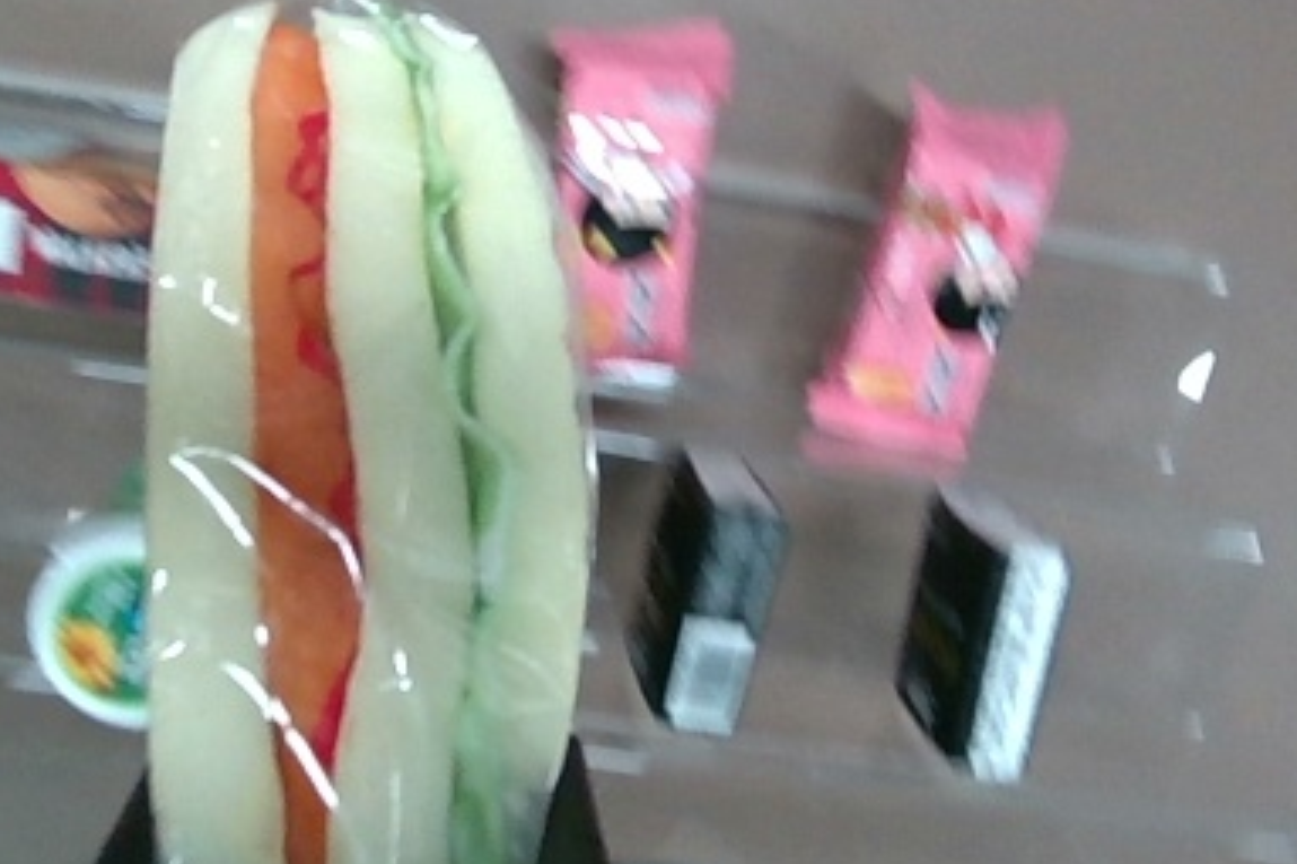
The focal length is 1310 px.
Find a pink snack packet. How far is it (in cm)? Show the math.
Pixel: (902, 384)
Edges: (877, 446), (993, 114)
Span in pixels = sqrt((993 - 877)^2 + (446 - 114)^2) = 352 px
Physical span: about 12.2 cm
Depth = focal length * physical span / span in pixels = 1310 * 12.2 / 352 = 45.4 cm
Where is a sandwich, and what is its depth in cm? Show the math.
Pixel: (367, 428)
Edges: (150, 568), (586, 570)
Span in pixels = sqrt((586 - 150)^2 + (570 - 568)^2) = 436 px
Physical span: about 4.7 cm
Depth = focal length * physical span / span in pixels = 1310 * 4.7 / 436 = 14.1 cm
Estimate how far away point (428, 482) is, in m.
0.14
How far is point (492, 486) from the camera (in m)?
0.14
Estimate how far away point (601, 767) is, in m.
0.55
